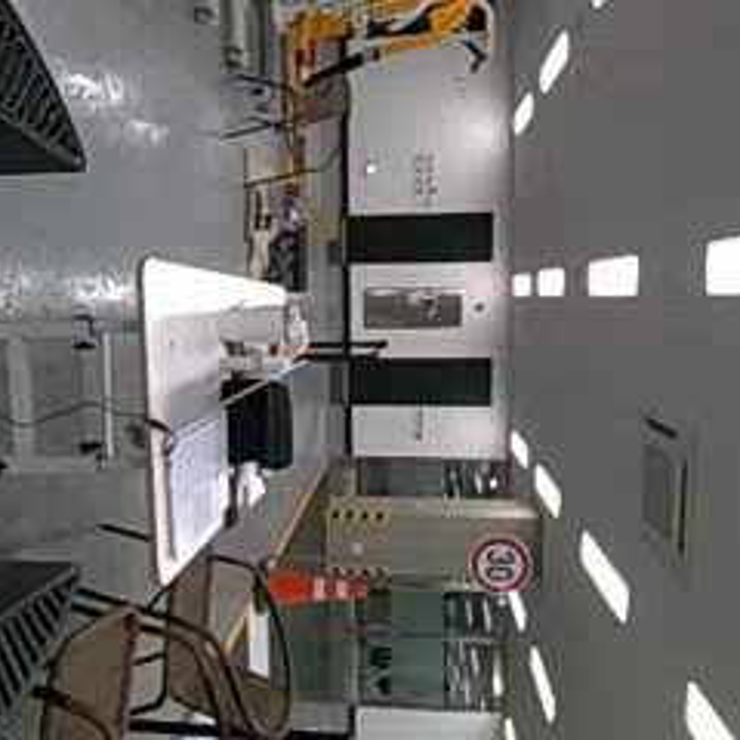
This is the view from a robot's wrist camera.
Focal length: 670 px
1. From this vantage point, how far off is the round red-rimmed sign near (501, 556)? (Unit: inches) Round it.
About 193 in
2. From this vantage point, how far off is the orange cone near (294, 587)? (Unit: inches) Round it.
About 191 in
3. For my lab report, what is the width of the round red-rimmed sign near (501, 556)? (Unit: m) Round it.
About 0.45 m
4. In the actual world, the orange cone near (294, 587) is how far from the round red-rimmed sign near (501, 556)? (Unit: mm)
About 1530 mm
